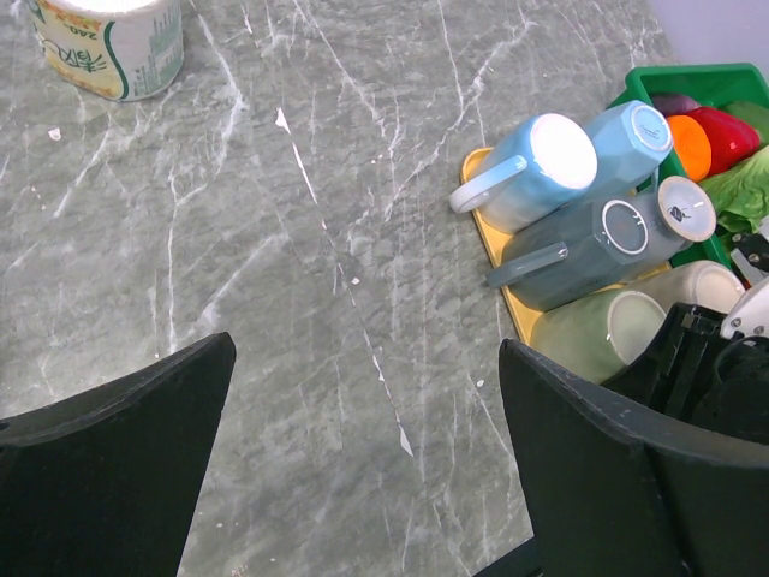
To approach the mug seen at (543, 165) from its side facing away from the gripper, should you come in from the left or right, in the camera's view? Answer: Right
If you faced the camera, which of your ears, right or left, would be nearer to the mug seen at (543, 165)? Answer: Left
